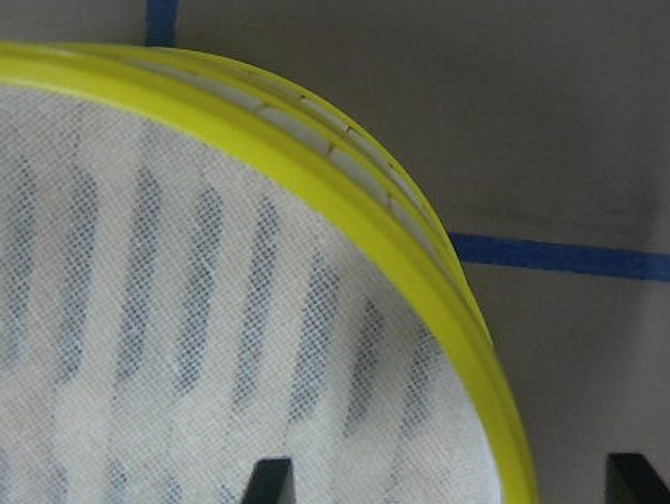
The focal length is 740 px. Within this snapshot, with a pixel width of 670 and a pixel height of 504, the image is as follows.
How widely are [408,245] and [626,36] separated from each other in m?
0.14

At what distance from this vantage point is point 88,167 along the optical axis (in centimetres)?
16.6

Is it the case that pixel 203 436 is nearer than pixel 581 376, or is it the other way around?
pixel 203 436

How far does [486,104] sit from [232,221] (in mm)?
114

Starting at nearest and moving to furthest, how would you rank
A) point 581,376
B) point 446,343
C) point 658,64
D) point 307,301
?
1. point 446,343
2. point 307,301
3. point 658,64
4. point 581,376

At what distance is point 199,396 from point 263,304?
28 mm

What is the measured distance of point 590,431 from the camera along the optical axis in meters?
0.27

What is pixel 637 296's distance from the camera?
25.8 centimetres

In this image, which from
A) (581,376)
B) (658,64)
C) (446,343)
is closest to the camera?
(446,343)

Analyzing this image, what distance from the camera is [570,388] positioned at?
0.27 metres

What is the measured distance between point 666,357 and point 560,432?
0.05m

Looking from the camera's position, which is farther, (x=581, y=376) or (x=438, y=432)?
(x=581, y=376)

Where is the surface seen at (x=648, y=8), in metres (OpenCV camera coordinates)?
(0.103, -0.080, 0.232)

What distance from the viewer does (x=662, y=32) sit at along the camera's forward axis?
0.767 ft

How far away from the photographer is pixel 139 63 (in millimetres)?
153

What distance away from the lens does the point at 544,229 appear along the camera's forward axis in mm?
254

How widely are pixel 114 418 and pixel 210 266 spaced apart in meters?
0.05

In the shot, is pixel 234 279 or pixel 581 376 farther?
pixel 581 376

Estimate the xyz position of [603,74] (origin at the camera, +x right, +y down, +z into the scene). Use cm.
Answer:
(9.0, -5.9, 23.9)

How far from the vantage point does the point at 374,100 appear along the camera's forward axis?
9.67 inches

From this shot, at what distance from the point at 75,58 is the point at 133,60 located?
0.054ft

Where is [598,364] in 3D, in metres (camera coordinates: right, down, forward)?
(0.096, 0.041, 0.266)

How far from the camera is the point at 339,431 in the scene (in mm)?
180
